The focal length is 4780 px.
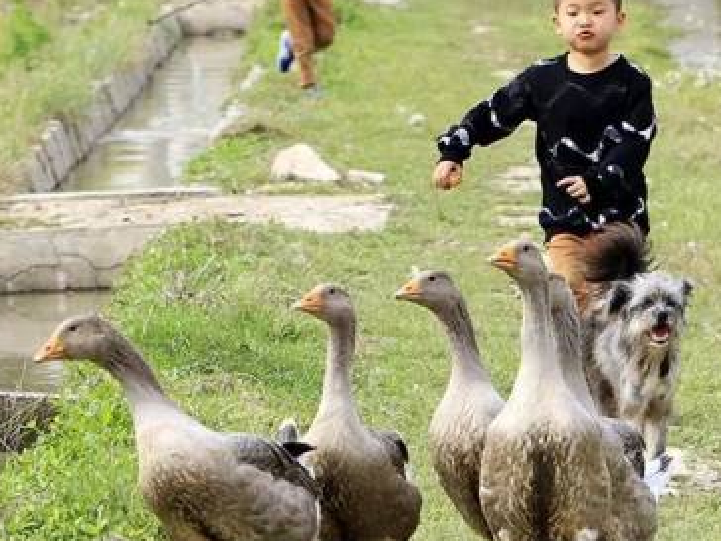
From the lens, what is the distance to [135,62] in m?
39.0

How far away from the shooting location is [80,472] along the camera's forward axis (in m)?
15.5

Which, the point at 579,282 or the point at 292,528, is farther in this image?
the point at 579,282

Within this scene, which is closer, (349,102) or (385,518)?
(385,518)

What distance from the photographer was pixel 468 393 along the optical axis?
13.6 metres

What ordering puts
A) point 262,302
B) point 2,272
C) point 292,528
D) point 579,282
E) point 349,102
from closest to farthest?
point 292,528 → point 579,282 → point 262,302 → point 2,272 → point 349,102

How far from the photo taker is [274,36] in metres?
40.6

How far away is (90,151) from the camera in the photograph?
33231 mm

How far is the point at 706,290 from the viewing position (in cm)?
2287

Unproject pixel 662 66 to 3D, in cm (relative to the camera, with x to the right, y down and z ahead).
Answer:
(254, -172, 4022)

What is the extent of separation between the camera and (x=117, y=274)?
83.0 feet

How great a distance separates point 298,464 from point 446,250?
444 inches

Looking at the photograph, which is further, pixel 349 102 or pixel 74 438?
pixel 349 102

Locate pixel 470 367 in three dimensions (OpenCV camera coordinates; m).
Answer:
(0.31, 0.28, 13.64)

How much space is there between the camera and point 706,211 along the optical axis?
26.1m

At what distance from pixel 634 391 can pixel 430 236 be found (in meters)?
8.91

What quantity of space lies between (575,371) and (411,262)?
1007cm

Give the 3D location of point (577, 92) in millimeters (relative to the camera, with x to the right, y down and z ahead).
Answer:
(736, -605, 16225)

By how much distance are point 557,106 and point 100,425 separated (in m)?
1.98

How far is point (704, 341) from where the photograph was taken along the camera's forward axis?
20.9m

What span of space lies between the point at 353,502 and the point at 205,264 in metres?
9.07

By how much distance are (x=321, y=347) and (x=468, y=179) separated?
8.65m

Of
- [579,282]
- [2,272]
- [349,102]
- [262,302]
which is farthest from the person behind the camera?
[349,102]
